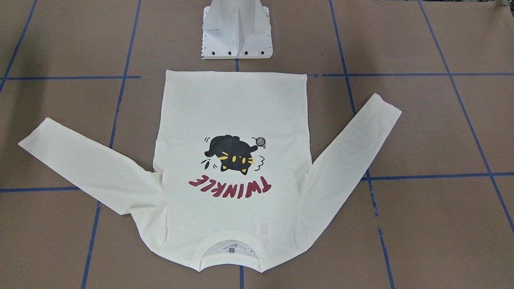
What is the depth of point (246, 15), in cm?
95.2
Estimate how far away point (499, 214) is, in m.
0.822
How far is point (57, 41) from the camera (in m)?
1.020
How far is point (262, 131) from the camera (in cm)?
89.6
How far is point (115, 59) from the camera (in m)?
1.006
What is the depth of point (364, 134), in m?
0.917
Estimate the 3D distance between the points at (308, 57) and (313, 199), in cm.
54.7
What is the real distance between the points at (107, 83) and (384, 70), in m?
0.999
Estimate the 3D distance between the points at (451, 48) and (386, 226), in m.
0.798
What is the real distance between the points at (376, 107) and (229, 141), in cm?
52.1
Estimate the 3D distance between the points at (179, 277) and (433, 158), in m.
0.844
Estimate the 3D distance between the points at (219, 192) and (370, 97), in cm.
61.2
